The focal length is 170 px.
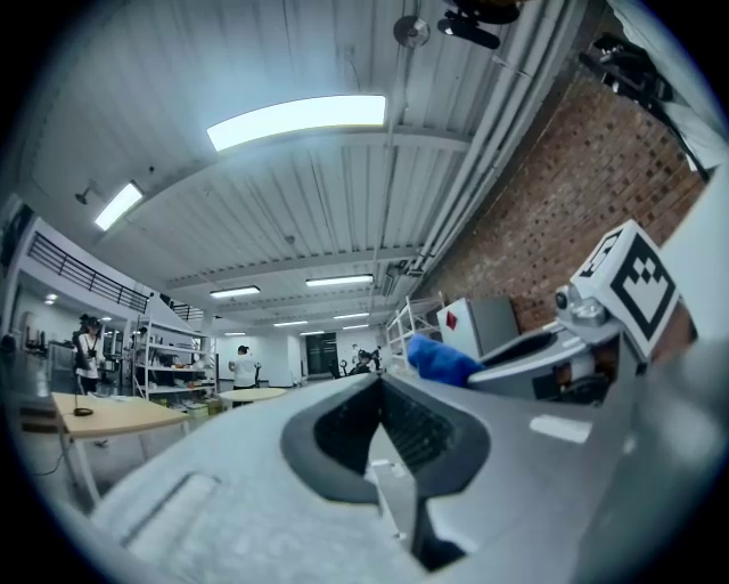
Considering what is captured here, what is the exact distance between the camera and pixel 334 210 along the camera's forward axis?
1941 mm

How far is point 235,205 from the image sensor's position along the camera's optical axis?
1.521 metres

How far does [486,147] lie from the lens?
3.253 feet

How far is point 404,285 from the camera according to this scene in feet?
12.939

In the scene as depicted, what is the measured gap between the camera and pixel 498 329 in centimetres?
122.3

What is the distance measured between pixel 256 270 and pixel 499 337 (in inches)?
136.21

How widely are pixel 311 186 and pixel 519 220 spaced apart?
2000mm

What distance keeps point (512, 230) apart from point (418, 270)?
1802mm

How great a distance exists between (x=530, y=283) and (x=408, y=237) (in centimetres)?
189.8

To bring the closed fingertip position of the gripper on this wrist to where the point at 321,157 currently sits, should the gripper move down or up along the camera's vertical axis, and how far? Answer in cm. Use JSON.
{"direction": "up", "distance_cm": 125.2}

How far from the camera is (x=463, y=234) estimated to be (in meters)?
2.020

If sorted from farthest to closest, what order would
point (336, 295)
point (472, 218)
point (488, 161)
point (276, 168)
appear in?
point (336, 295)
point (472, 218)
point (276, 168)
point (488, 161)

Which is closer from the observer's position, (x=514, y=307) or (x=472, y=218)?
(x=514, y=307)

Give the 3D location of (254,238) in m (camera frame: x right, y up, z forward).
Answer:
(-1.656, 0.718, 2.097)

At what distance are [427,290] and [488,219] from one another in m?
2.020

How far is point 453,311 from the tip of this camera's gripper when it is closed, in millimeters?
1495

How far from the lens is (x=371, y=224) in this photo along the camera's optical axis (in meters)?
2.276

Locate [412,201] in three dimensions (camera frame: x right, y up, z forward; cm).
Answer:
(51.4, 110.0, 196.1)

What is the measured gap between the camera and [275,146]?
0.957m

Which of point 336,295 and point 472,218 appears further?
point 336,295

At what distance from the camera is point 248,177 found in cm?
127.5

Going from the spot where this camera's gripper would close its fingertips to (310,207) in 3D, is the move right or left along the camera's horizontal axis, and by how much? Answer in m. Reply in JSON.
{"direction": "left", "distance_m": 0.722}

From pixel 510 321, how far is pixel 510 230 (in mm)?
812

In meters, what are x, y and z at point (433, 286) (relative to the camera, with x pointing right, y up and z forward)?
(1.172, 0.052, 3.133)

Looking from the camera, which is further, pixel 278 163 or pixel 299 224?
pixel 299 224

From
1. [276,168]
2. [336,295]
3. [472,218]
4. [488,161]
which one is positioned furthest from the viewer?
[336,295]

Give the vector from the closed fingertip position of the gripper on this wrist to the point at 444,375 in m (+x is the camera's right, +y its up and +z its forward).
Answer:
(0.055, -0.021, 0.021)
